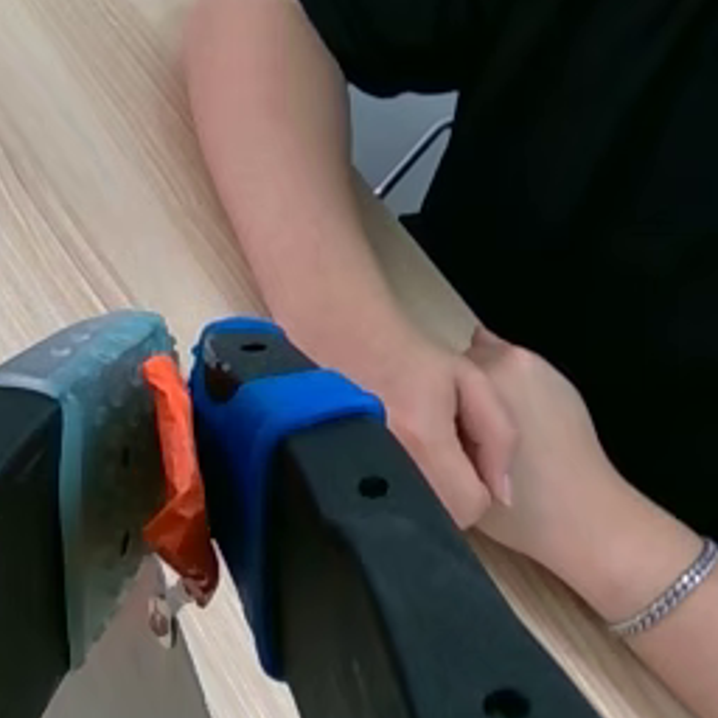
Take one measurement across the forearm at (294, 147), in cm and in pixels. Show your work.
Actual span ≈ 7.8 cm
Edges: (213, 175), (349, 130)
Span in the image = √((349 − 213)² + (175 − 130)²) = 143 px
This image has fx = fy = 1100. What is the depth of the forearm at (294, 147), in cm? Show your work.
Distance from the camera = focal length × actual span / span in the image = 1100 × 7.8 / 143 = 60.0 cm
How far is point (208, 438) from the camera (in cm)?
11.9
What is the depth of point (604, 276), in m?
0.610
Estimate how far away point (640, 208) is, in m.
0.581
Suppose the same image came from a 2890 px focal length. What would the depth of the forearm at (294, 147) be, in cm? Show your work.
Distance from the camera = focal length × actual span / span in the image = 2890 × 7.8 / 143 = 157.6 cm
